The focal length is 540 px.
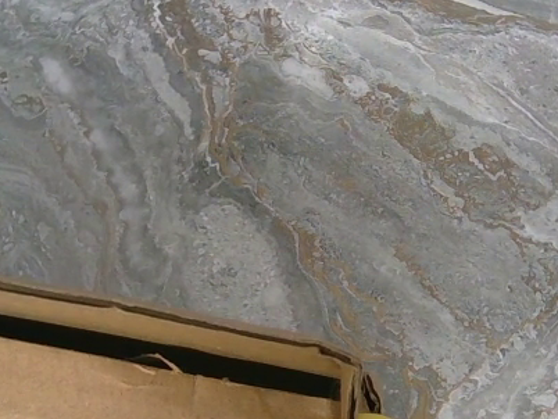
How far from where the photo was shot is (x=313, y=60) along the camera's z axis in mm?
339

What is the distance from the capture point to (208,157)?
32.4 centimetres

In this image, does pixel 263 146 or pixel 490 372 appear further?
pixel 263 146

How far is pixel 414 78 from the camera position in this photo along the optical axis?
1.062ft

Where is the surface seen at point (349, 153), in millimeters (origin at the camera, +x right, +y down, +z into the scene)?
(41, -32, 312)

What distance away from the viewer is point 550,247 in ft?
0.90

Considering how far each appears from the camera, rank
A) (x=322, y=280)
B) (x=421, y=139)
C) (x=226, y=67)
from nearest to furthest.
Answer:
(x=322, y=280), (x=421, y=139), (x=226, y=67)

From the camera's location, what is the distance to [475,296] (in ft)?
0.89

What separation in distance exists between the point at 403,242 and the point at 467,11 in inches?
6.24

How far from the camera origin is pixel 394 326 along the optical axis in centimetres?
27.3

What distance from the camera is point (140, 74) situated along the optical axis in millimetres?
352

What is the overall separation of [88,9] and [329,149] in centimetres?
19.1

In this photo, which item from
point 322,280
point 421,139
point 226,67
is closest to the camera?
point 322,280

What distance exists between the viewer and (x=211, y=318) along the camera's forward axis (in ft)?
0.94

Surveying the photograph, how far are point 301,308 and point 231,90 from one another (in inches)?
5.57

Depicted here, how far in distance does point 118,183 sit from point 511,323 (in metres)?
0.23

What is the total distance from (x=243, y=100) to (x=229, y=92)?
11 millimetres

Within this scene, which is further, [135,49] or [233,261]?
[135,49]

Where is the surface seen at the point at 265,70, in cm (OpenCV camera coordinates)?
(-0.7, -8.5, 34.1)

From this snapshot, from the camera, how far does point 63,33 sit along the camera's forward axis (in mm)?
372

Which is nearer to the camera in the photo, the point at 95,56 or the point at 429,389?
the point at 429,389

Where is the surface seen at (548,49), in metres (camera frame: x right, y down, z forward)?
(0.164, -0.098, 0.318)

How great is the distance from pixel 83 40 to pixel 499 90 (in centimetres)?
26.2
